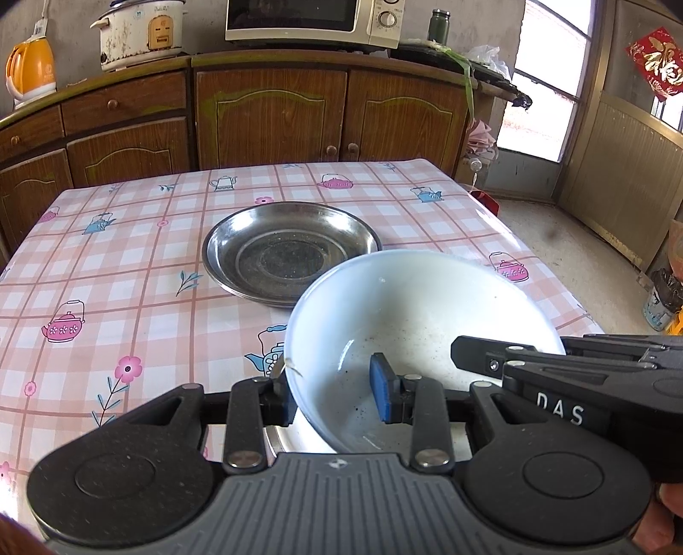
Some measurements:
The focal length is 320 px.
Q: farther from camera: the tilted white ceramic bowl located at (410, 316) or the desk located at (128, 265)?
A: It's the desk.
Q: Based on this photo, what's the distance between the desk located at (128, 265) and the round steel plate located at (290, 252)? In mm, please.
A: Straight line: 220 mm.
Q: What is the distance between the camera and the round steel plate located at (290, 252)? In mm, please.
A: Around 396 mm.
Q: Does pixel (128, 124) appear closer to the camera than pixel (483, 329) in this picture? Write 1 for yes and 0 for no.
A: 0
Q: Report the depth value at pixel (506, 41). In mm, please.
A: I'd say 992 mm.
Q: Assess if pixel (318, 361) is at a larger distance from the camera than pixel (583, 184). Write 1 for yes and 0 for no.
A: 0
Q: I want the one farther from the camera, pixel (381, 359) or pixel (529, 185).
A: Pixel (529, 185) sits farther back.
